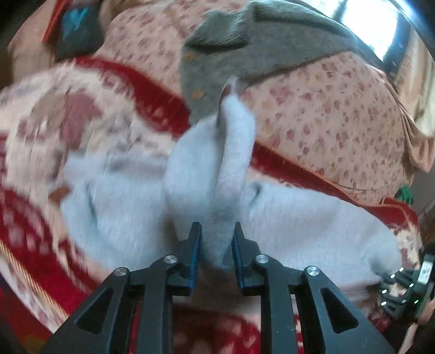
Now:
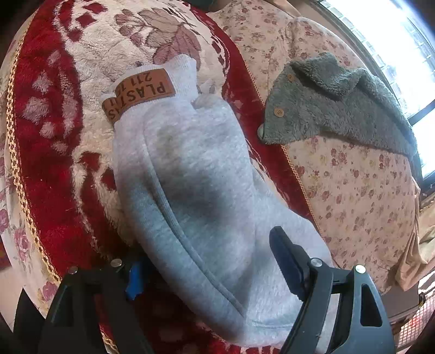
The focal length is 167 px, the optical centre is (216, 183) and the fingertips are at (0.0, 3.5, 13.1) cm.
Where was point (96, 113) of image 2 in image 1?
[51, 209]
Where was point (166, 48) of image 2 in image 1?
[65, 124]
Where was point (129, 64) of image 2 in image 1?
[49, 157]
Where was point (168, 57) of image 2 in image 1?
[71, 129]
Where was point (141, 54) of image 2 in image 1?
[52, 142]
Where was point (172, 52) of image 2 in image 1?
[72, 123]
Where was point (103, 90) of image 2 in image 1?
[45, 190]
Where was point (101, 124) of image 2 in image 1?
[58, 214]
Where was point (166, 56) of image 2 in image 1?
[69, 130]
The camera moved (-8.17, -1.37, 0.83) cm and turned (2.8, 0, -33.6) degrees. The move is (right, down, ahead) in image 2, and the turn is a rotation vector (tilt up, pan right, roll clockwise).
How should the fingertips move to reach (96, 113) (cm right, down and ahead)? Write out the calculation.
Match in image 1: (51, 209)
Lens distortion: too large to triangulate
Depth ≈ 13.8 cm
Right of the camera ≈ -13.2 cm
Down from the camera ≈ -7.6 cm
Offset = (right, down, depth) - fingertips = (-13.2, -7.6, 13.8) - (0.0, 3.5, 13.1) = (-13.2, -11.1, 0.7) cm
Between the fingers? no
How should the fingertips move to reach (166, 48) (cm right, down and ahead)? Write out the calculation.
Match in image 1: (65, 124)
Lens distortion: too large to triangulate
Depth ≈ 17.8 cm
Right of the camera ≈ -7.4 cm
Down from the camera ≈ -19.8 cm
Offset = (right, down, depth) - fingertips = (-7.4, -19.8, 17.8) - (0.0, 3.5, 13.1) = (-7.4, -23.3, 4.7) cm
Between the fingers? no
